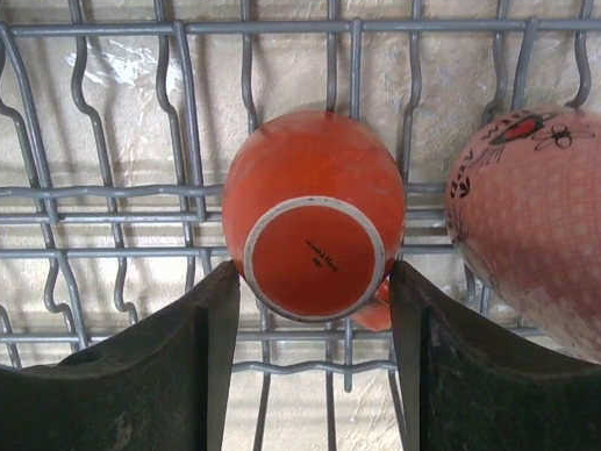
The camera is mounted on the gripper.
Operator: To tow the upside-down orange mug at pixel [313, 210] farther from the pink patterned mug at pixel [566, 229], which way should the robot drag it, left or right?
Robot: left
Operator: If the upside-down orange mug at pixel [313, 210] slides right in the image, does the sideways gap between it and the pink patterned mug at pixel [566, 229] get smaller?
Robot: yes
